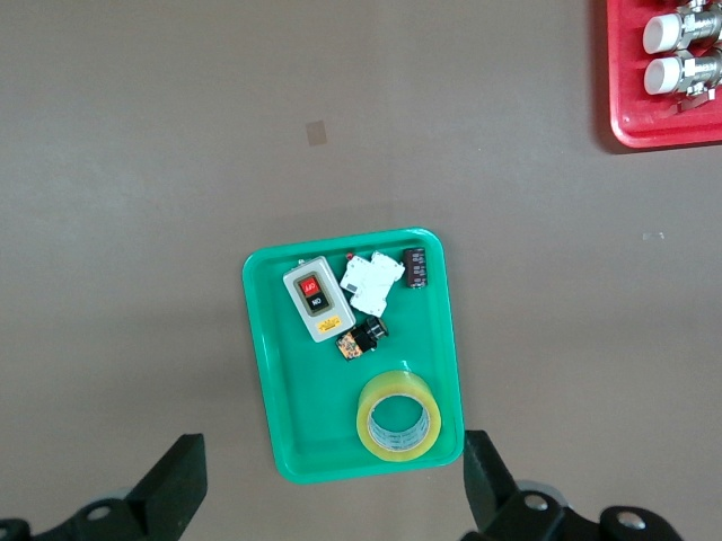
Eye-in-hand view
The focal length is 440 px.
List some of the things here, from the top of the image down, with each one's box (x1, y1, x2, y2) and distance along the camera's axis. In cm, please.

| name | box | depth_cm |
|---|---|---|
| red plastic tray | [607, 0, 722, 148] | 56.0 |
| metal valve | [643, 0, 722, 54] | 50.0 |
| metal valve | [644, 47, 722, 101] | 50.9 |
| green plastic tray | [243, 228, 464, 484] | 61.5 |
| black cylindrical capacitor | [403, 248, 428, 289] | 56.4 |
| white plastic circuit breaker | [341, 251, 405, 317] | 56.1 |
| white plastic circuit breaker | [283, 256, 355, 343] | 54.7 |
| black electrical component | [336, 316, 388, 361] | 57.5 |
| yellow tape roll | [356, 371, 441, 462] | 58.5 |

